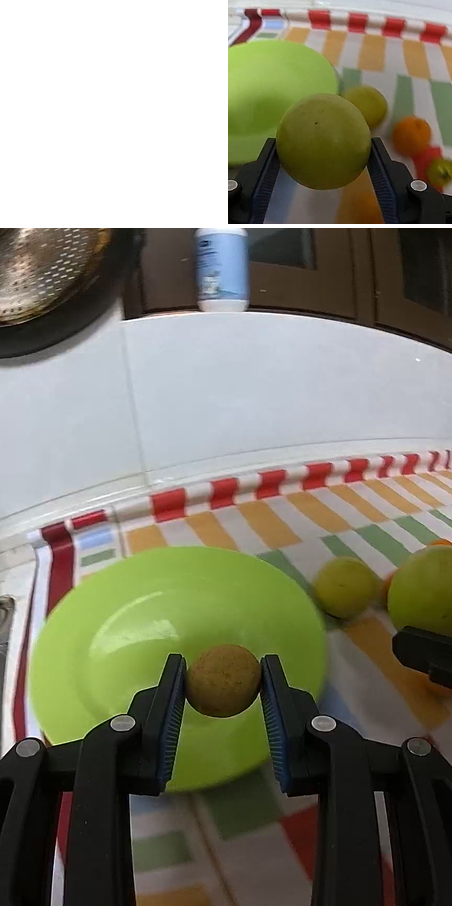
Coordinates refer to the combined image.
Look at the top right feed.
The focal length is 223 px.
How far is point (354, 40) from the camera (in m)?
0.380
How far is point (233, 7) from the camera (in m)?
0.433
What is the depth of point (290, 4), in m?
0.410
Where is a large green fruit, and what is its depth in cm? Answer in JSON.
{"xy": [323, 141], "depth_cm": 9.3}
